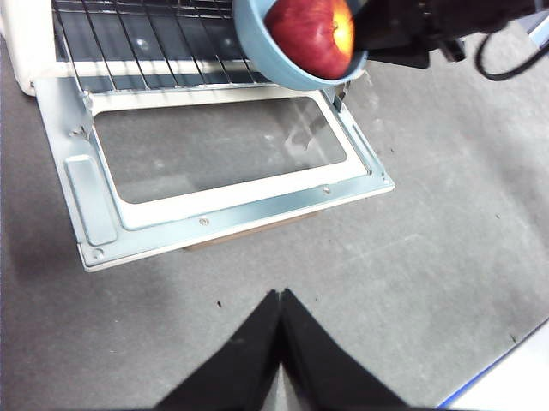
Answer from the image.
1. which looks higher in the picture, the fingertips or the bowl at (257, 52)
the bowl at (257, 52)
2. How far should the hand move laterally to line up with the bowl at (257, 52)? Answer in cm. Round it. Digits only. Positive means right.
-2
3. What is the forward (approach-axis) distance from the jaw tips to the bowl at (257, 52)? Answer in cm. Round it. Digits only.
24
